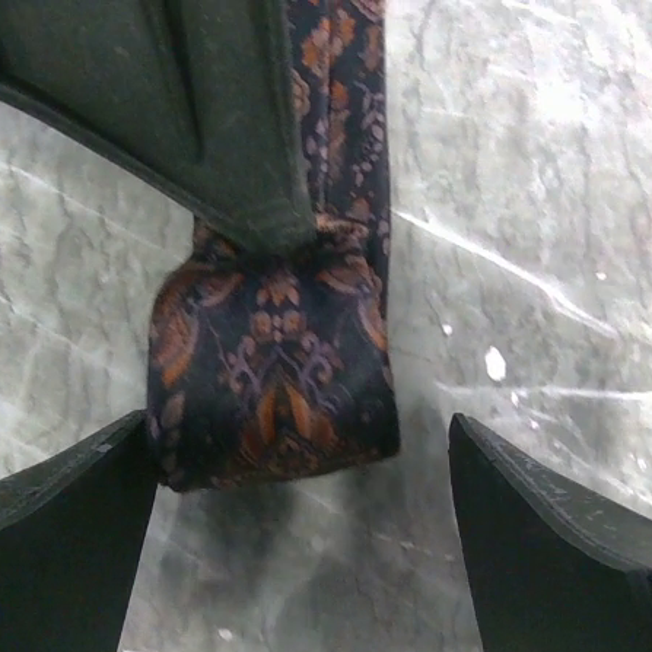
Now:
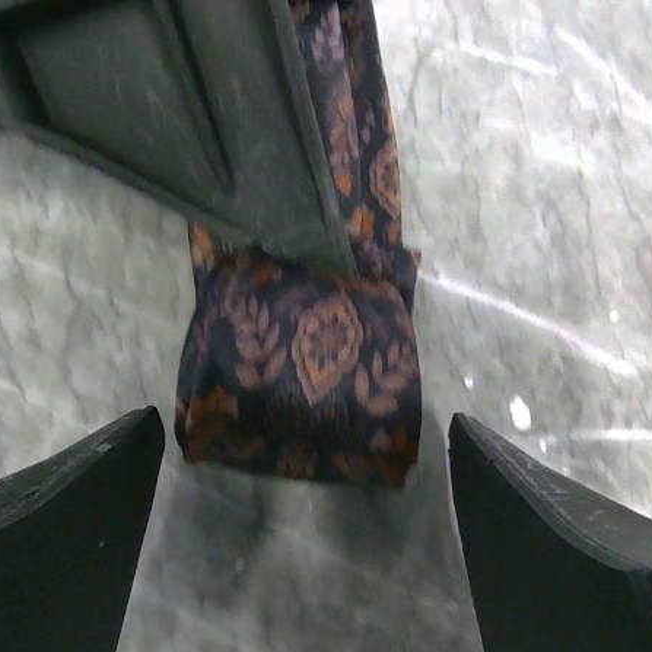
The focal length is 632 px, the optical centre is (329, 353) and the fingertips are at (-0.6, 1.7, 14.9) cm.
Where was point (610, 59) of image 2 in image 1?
[629, 12]
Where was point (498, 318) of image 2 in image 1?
[483, 268]
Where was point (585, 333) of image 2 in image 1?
[569, 290]
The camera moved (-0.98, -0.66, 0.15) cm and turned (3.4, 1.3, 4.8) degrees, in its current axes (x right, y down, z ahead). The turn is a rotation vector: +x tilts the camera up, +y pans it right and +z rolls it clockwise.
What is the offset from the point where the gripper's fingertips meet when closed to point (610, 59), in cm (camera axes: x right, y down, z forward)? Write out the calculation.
Same point in image 1: (629, 12)
Lens distortion: small
Corrected for the turn = (629, 12) rotated by (-3.4, -1.3, -4.8) degrees = (576, 40)
Shift in x = 576 − 610 = -34 px
Pixels from centre = 576 − 329 = 247 px
Depth = (focal length × move right − pixels from centre × move ahead) ÷ shift = (632 × (-0.98) − 247 × 0.15) ÷ (-34) = (-619.36 − 37.05) ÷ (-34) = -656.41 ÷ (-34) = 19.3 cm
Right of the camera ≈ 8.7 cm
Down from the camera ≈ -9.1 cm
Offset = (right, down, depth) − fingertips = (8.7, -9.1, 19.3) − (-0.6, 1.7, 14.9) = (9.3, -10.8, 4.4) cm
Would the fingertips close on that exact spot? no
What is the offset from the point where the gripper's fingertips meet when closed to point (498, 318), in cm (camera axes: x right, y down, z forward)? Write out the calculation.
Same point in image 1: (483, 268)
Lens distortion: small
Corrected for the turn = (483, 268) rotated by (-3.4, -1.3, -4.8) degrees = (461, 294)
Shift in x = 461 − 498 = -37 px
Pixels from centre = 461 − 329 = 132 px
Depth = (focal length × move right − pixels from centre × move ahead) ÷ shift = (632 × (-0.98) − 132 × 0.15) ÷ (-37) = (-619.36 − 19.8) ÷ (-37) = -639.16 ÷ (-37) = 17.3 cm
Right of the camera = (x − centre x) × depth ÷ focal length = (498 − 329) × 17.3 ÷ 632 = 4.6 cm
Down from the camera = (y − centre y) × depth ÷ focal length = (318 − 353) × 17.3 ÷ 632 = -1.0 cm
Offset = (right, down, depth) − fingertips = (4.6, -1.0, 17.3) − (-0.6, 1.7, 14.9) = (5.2, -2.7, 2.4) cm
Would the fingertips close on that exact spot? no
